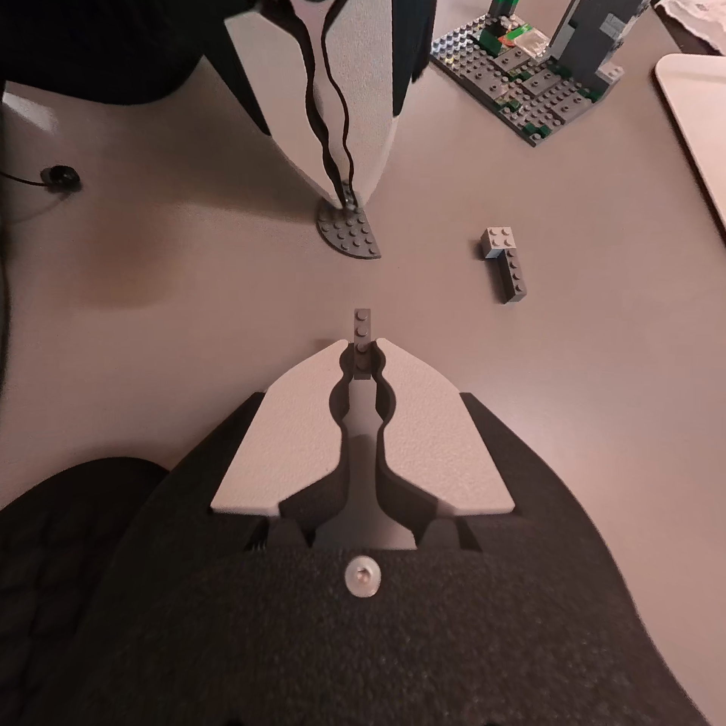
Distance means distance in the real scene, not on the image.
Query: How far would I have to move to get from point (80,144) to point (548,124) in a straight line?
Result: approximately 0.336m
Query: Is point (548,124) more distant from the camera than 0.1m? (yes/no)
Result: yes
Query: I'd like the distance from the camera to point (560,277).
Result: approximately 0.202m
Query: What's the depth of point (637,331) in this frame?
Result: approximately 0.194m
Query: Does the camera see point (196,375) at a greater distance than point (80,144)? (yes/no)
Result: no
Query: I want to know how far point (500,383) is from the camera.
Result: approximately 0.178m
